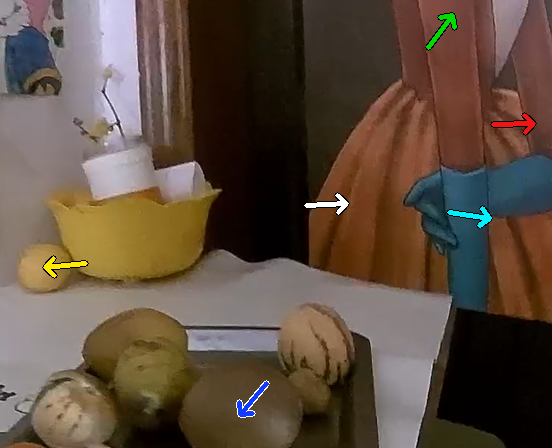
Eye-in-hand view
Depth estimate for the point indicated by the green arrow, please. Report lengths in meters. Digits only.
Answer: 0.819
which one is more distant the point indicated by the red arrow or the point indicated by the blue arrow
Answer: point indicated by the red arrow
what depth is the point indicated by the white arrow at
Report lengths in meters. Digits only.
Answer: 0.932
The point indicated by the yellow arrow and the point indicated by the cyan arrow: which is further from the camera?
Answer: point indicated by the cyan arrow
